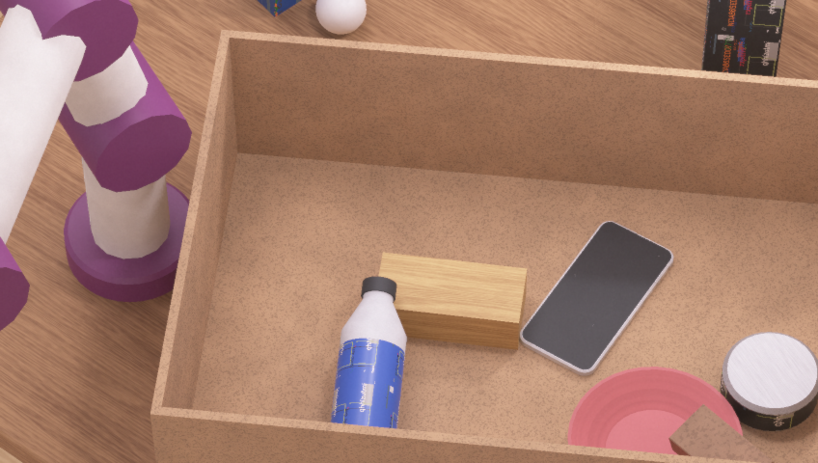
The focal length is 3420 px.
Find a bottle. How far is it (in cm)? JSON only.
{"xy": [370, 360], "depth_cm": 289.6}
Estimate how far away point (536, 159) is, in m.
3.073
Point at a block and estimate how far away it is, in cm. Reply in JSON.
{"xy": [457, 300], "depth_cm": 296.9}
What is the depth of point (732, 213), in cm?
307.4
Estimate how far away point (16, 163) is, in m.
2.650
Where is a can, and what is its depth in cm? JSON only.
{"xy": [771, 381], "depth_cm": 292.7}
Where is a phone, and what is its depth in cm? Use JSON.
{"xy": [596, 298], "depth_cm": 301.1}
